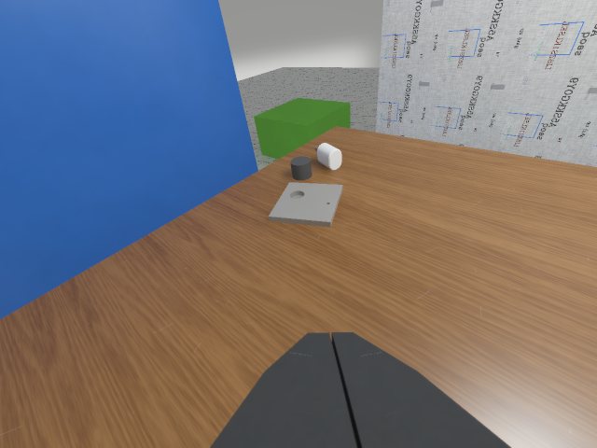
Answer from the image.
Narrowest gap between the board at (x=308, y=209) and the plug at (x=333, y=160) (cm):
5
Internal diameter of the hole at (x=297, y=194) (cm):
2
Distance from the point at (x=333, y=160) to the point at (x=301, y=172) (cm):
6
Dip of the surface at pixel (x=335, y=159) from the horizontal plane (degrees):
90
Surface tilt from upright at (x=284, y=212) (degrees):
89
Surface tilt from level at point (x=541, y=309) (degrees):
0
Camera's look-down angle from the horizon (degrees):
38
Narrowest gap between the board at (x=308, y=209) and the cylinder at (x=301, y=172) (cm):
2
